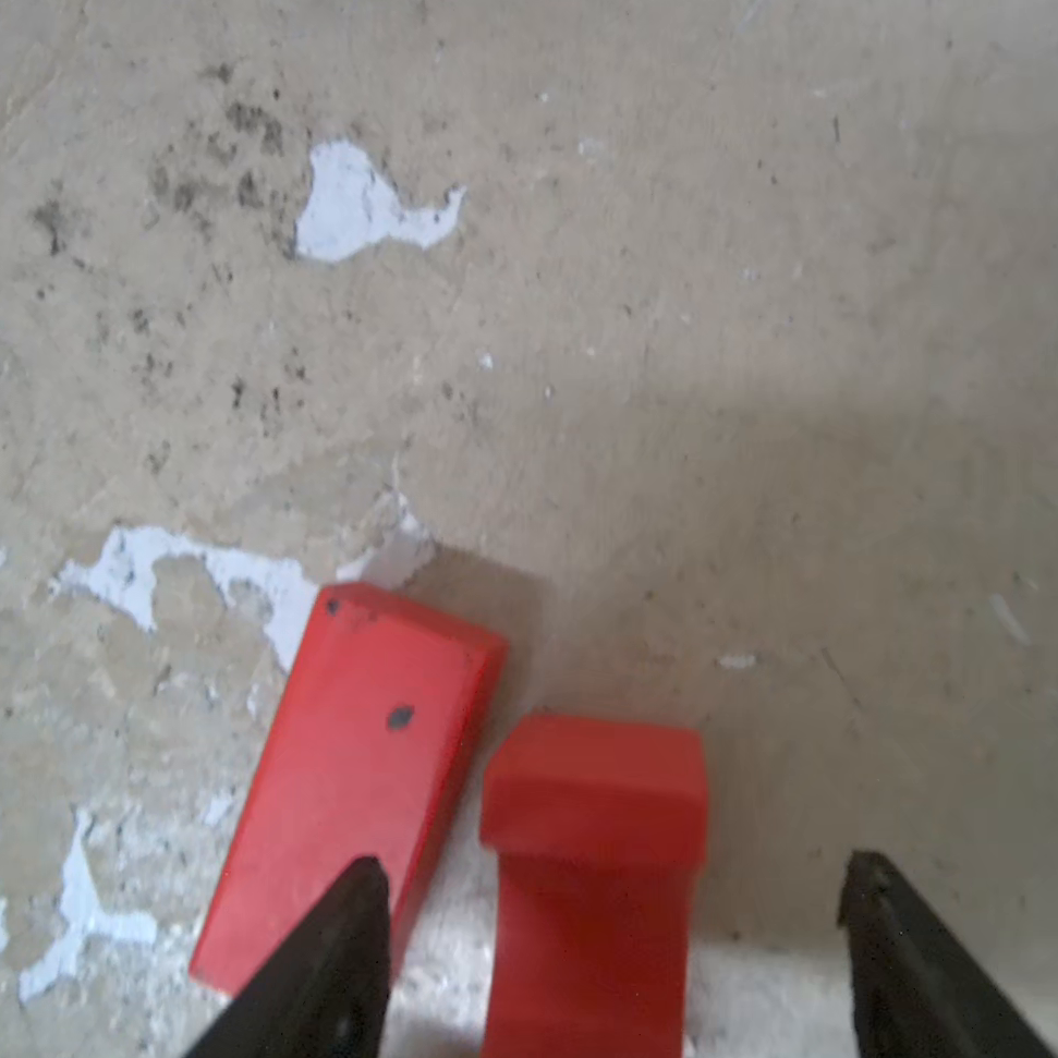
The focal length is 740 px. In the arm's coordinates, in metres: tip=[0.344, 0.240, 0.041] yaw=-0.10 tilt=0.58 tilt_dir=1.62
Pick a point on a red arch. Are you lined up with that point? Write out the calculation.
Red arch: pixel (594, 816)
Spot straight below the gripper: (607, 888)
Offset right in the picture ≈ -0.002 m
Offset up in the picture ≈ 0.010 m
Picture right, in the arm's axes = (cos(yaw), sin(yaw)) = (cos(-0.10), sin(-0.10)) = (0.995, -0.100)
Picture up, in the arm's axes = (-sin(yaw), cos(yaw)) = (0.100, 0.995)
Move = offset right × picture right + offset up × picture up = -0.002 × (0.995, -0.100) + 0.010 × (0.100, 0.995) = (-0.001, 0.010) m
New position = tip + move = (0.344, 0.240) + (-0.001, 0.010) = (0.343, 0.250) m
Distance to move = √((-0.001)² + 0.010²) = 0.010 m
Lined up (within 0.02 m)? 0.010 < 0.02, so yes
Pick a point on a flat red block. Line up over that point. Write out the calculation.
Flat red block: pixel (362, 773)
Spot straight below the gripper: (607, 888)
Offset right in the picture ≈ -0.039 m
Offset up in the picture ≈ 0.010 m
Picture right, in the arm's axes = (cos(yaw), sin(yaw)) = (cos(-0.10), sin(-0.10)) = (0.995, -0.100)
Picture up, in the arm's axes = (-sin(yaw), cos(yaw)) = (0.100, 0.995)
Move = offset right × picture right + offset up × picture up = -0.039 × (0.995, -0.100) + 0.010 × (0.100, 0.995) = (-0.038, 0.014) m
New position = tip + move = (0.344, 0.240) + (-0.038, 0.014) = (0.306, 0.254) m
Distance to move = √((-0.038)² + 0.014²) = 0.040 m
Lined up already (within 0.02 m)? 0.040 ≥ 0.02, so no
